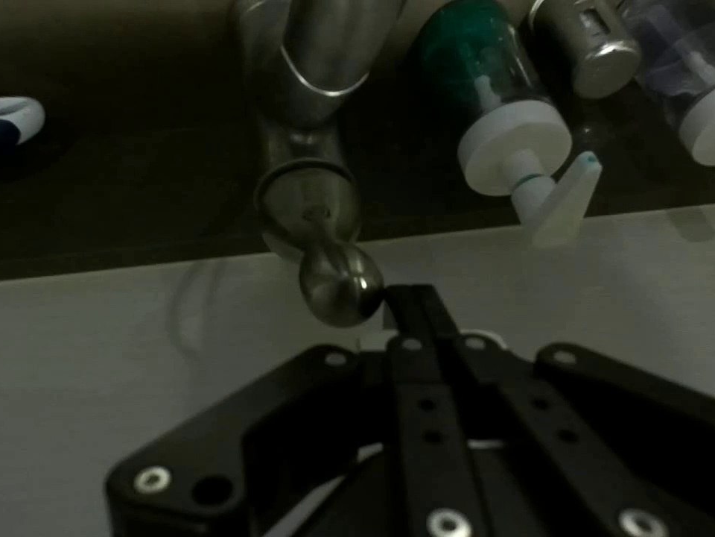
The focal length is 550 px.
Depth of pixel (x=69, y=211) minus depth of pixel (x=527, y=212)?
[A] 2.5 inches
[B] 1.5 inches
A
Now find how far pixel (x=514, y=372) is from pixel (x=625, y=230).
[A] 12.7 inches
[B] 20.1 inches
[C] 8.1 inches
A
Quick one: depth of pixel (x=514, y=372)?
[A] 9.2 inches
[B] 4.7 inches
B
Seen from the camera, which is farther off, pixel (x=30, y=423) or pixel (x=625, y=230)?
[A] pixel (x=625, y=230)
[B] pixel (x=30, y=423)
A
Is the separation between pixel (x=194, y=101) and the camera under 8 inches?
[A] No
[B] Yes
A
What distance is there between pixel (x=69, y=211) and pixel (x=527, y=212)?
[A] 5.6 inches
[B] 22.2 inches
[C] 11.2 inches
C
Where along the depth axis is pixel (x=614, y=320), counting from the camera?
[A] 26.7 inches
[B] 14.8 inches
[C] 48.4 inches
B
